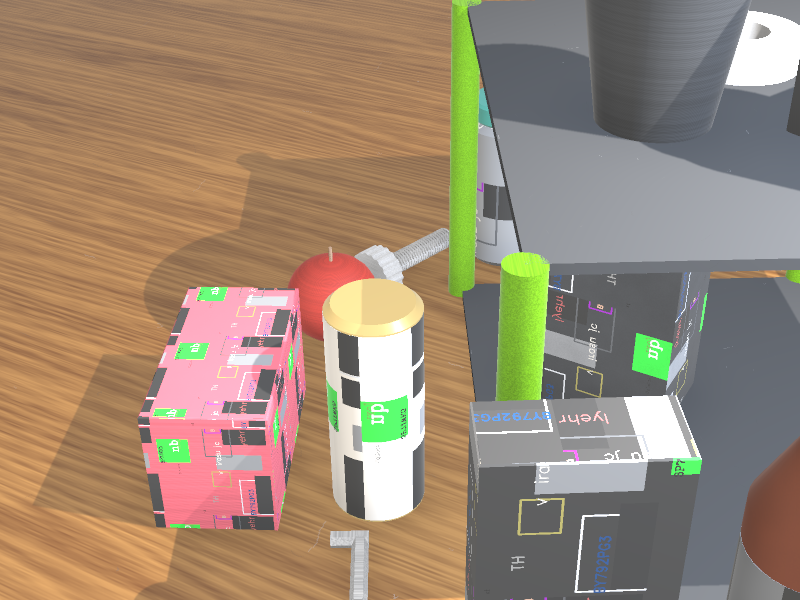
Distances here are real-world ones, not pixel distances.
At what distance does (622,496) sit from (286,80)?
870 mm

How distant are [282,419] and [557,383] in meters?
0.180

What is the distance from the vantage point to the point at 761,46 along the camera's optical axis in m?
0.601

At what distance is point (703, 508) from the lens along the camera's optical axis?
0.640 m

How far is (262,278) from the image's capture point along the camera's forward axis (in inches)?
34.15

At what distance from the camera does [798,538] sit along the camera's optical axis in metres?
0.438

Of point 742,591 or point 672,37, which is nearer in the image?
point 742,591

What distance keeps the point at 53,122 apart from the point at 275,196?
0.288m

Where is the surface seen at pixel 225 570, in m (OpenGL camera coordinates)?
(-0.094, -0.146, -0.612)

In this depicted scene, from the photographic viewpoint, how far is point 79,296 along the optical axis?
2.786 ft

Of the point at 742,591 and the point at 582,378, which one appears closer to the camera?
the point at 742,591

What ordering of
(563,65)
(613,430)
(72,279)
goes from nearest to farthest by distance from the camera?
(613,430), (563,65), (72,279)

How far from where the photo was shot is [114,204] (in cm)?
97.4

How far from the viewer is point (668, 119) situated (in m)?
0.536

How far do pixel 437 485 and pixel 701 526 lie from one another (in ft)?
0.495

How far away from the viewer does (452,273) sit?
0.834 meters

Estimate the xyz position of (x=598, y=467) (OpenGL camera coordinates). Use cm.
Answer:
(7.2, -6.1, -41.3)

